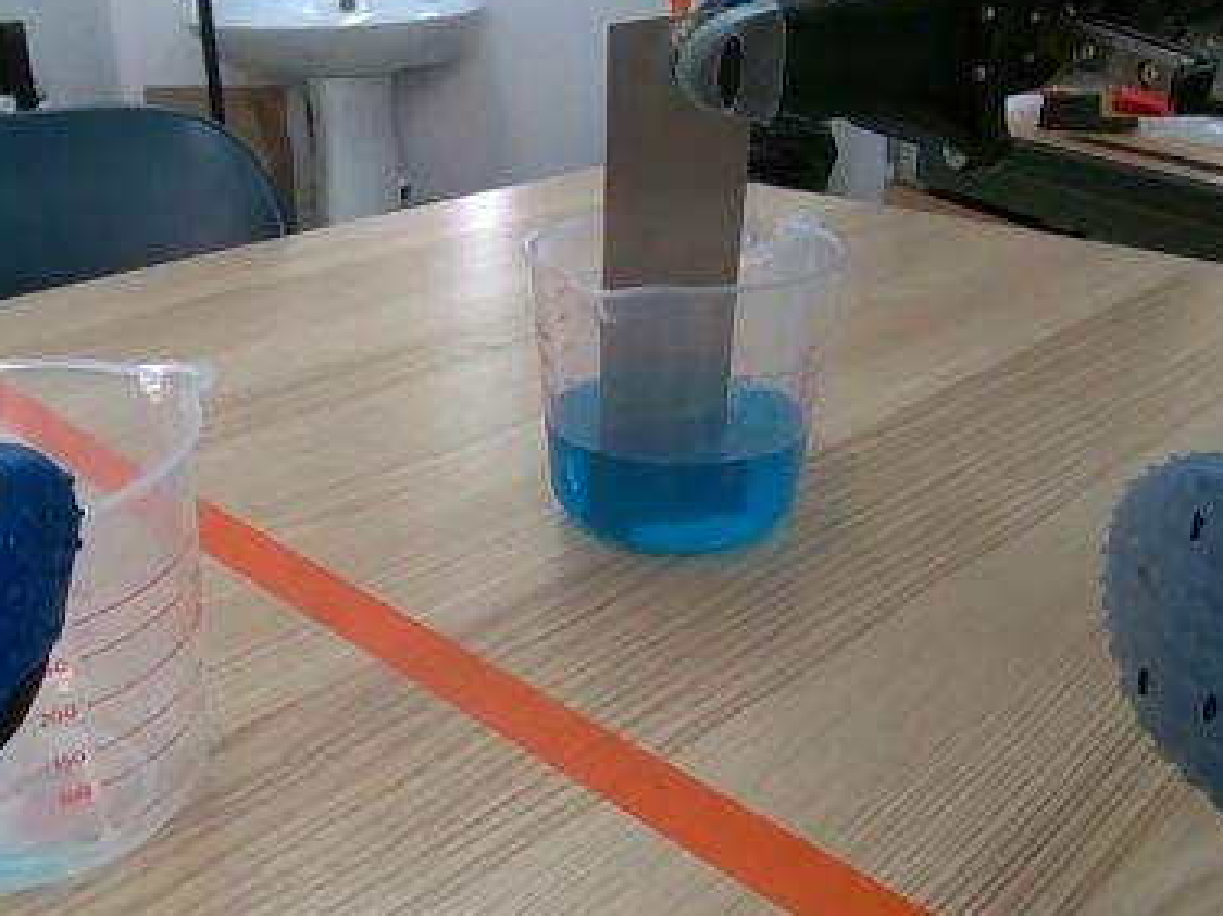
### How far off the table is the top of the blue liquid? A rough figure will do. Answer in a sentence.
The top of the blue liquid is 5 cm above the table.

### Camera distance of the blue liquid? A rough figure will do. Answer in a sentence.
The depth of the blue liquid is 37 cm.

